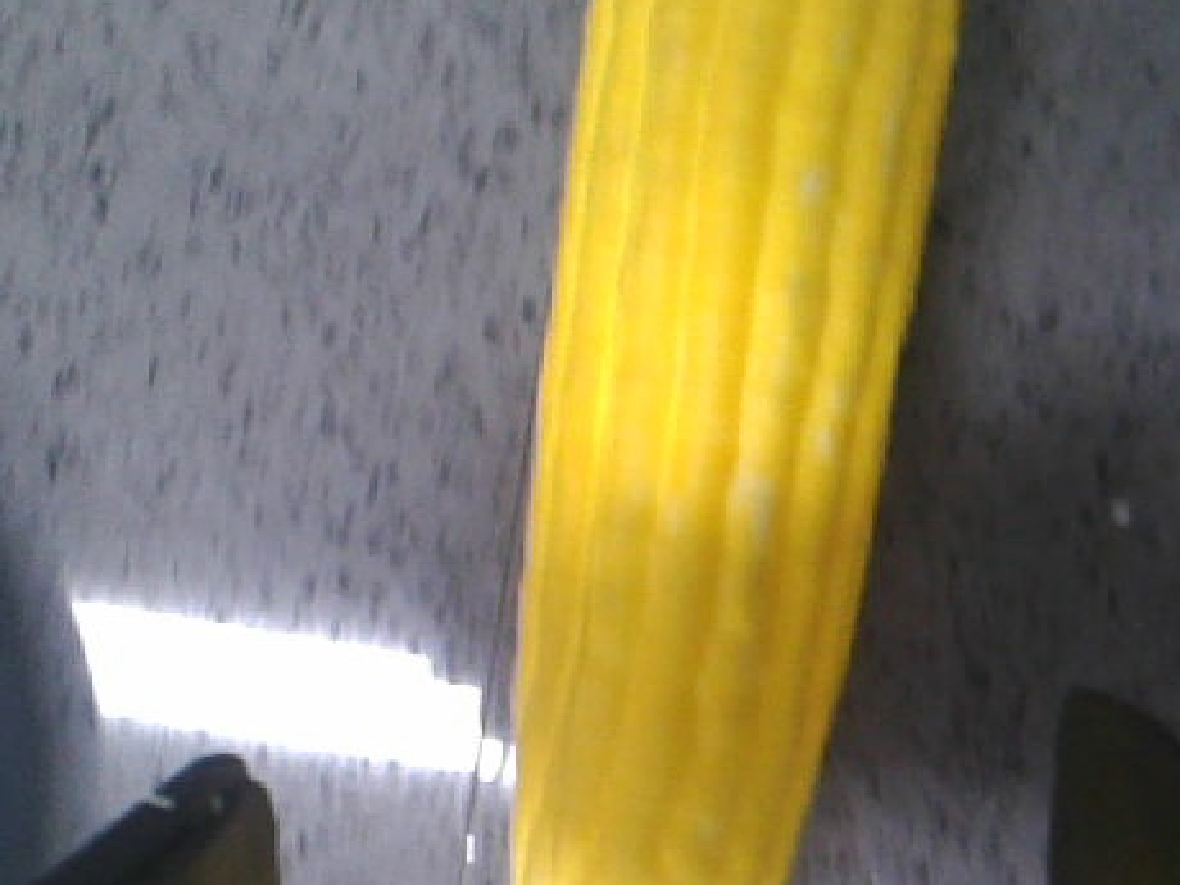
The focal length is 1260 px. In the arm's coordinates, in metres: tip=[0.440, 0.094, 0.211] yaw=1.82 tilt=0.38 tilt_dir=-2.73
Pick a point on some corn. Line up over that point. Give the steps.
Corn: pixel (734, 496)
Spot straight below the gripper: (701, 744)
Offset right in the picture ~ 0.005 m
Offset up in the picture ~ 0.032 m
Picture right, in the arm's axes = (cos(yaw), sin(yaw)) = (cos(1.82), sin(1.82)) = (-0.247, 0.969)
Picture up, in the arm's axes = (-sin(yaw), cos(yaw)) = (-0.969, -0.247)
Move = offset right * picture right + offset up * picture up = 0.005 * (-0.247, 0.969) + 0.032 * (-0.969, -0.247) = (-0.032, -0.003) m
Target = tip + move = (0.440, 0.094) + (-0.032, -0.003) = (0.408, 0.091) m
Length of the move = sqrt((-0.032)**2 + (-0.003)**2) = 0.032 m
Lined up before the move (within 0.02 m)? 0.032 >= 0.02, so no
